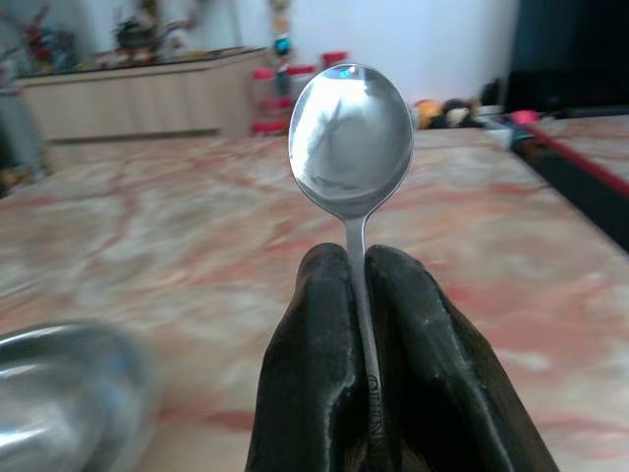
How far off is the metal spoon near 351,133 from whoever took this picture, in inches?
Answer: Estimated at 4.9 in.
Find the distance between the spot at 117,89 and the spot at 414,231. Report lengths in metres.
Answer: They're about 0.919 m apart.
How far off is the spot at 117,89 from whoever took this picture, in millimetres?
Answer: It's 1017 mm away.
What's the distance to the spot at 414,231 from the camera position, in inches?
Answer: Its depth is about 17.3 in.
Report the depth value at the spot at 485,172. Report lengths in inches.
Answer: 23.5 in, roughly.
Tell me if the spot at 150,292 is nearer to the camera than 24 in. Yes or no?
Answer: yes
